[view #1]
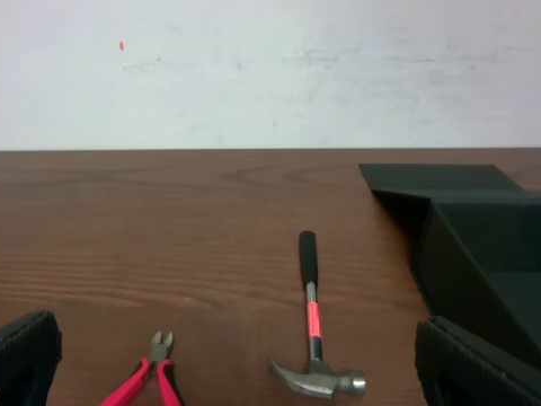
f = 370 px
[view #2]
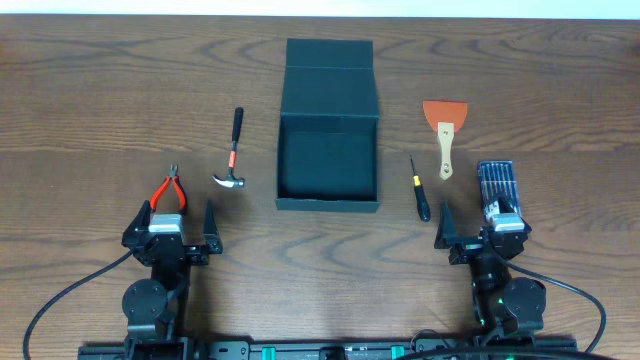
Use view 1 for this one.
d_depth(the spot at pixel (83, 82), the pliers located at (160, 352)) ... 0.277 metres
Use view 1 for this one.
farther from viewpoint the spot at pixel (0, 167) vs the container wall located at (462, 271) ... The spot at pixel (0, 167)
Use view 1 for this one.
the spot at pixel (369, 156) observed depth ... 0.586 metres
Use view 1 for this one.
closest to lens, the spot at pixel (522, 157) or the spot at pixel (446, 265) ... The spot at pixel (446, 265)
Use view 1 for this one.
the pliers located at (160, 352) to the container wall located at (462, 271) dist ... 0.229 metres
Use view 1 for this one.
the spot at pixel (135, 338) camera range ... 0.286 metres
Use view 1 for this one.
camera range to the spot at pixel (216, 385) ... 0.255 metres
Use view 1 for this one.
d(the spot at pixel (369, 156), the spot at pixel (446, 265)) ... 0.313 metres
